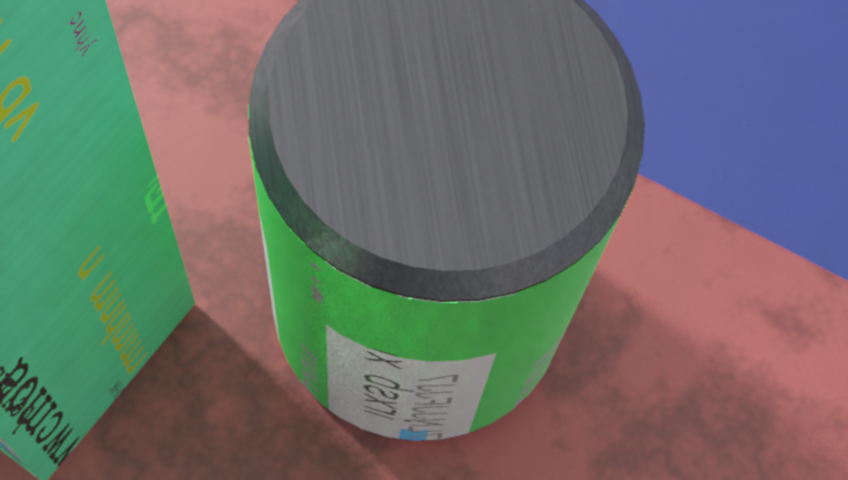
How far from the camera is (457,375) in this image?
28.2 cm

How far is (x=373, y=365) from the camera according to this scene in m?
0.281

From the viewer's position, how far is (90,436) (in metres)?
0.332

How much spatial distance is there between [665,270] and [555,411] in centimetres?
4.9

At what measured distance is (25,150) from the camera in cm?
22.1

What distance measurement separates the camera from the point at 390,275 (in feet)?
0.779

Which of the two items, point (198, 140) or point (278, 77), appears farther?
point (198, 140)

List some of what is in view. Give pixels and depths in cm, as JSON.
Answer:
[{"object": "can", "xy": [436, 197], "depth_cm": 24.1}]

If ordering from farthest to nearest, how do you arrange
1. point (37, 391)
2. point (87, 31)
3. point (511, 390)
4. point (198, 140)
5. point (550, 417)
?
point (198, 140)
point (550, 417)
point (511, 390)
point (37, 391)
point (87, 31)

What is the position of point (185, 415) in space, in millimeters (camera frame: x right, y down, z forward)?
(-59, 43, 336)

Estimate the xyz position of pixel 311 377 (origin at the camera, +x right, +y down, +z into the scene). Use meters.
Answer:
(-0.027, 0.032, 0.320)

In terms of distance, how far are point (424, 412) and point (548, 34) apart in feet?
0.317

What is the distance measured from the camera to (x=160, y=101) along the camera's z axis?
1.208 feet

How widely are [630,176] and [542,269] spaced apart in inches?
0.99

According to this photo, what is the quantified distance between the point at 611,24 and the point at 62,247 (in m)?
1.106

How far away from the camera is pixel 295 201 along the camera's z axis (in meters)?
0.241

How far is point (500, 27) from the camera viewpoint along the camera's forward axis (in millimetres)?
255

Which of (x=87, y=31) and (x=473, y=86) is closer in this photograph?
(x=87, y=31)
